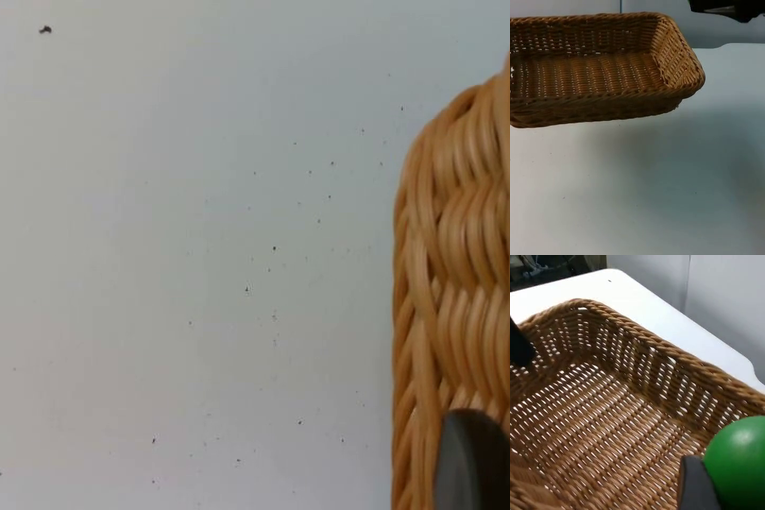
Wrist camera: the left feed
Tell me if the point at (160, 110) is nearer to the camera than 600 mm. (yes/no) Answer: yes
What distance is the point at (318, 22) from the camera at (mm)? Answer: 304 mm
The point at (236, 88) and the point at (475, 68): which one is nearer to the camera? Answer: the point at (236, 88)
